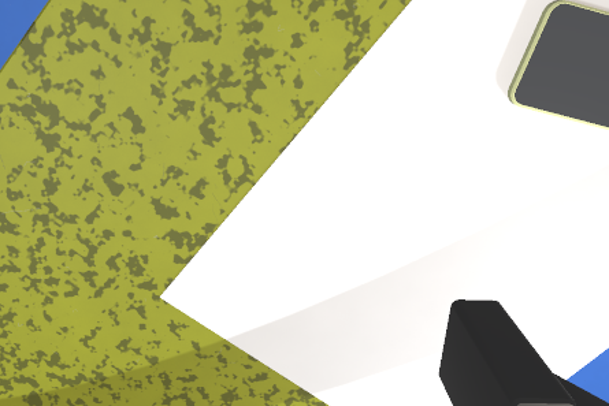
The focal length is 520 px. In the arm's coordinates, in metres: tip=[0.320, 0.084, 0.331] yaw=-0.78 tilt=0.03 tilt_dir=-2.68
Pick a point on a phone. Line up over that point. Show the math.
Phone: at (606, 73)
Spot straight below the gripper: (251, 71)
Gap right in the picture ≈ 0.241 m
Gap up in the picture ≈ 0.006 m
Picture right, in the arm's axes = (cos(yaw), sin(yaw)) = (cos(-0.78), sin(-0.78)) = (0.711, -0.703)
Picture up, in the arm's axes = (-sin(yaw), cos(yaw)) = (0.703, 0.711)
Move = gap right * picture right + gap up * picture up = 0.241 * (0.711, -0.703) + 0.006 * (0.703, 0.711) = (0.176, -0.165) m
Goal = tip + move = (0.320, 0.084) + (0.176, -0.165) = (0.496, -0.081) m
Distance to move = sqrt(0.176^2 + (-0.165)^2) = 0.241 m
Lined up to begin with (within 0.02 m)? 0.241 >= 0.02, so no
